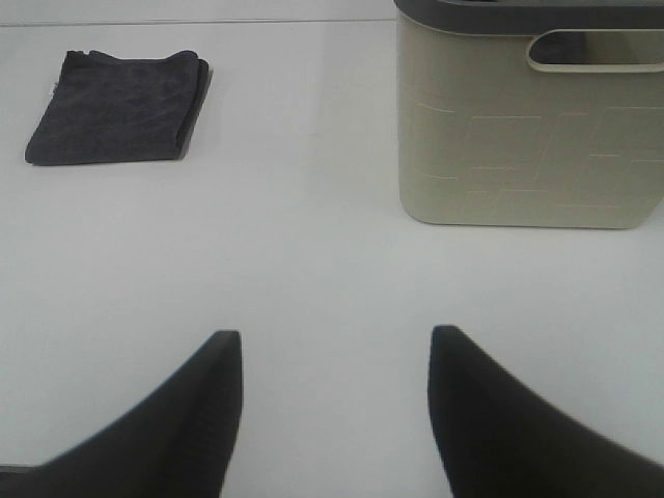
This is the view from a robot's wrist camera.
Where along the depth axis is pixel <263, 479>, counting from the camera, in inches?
Looks like 13.1 in.
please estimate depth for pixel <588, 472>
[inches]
Pixel <588, 472> sits about 2.5 in away.
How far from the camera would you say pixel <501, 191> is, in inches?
The depth is 16.6 in.
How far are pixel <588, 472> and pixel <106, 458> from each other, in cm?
That's roughly 6.2 cm.
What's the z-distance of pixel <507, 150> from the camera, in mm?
382 mm from the camera.
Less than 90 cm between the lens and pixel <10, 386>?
Yes.
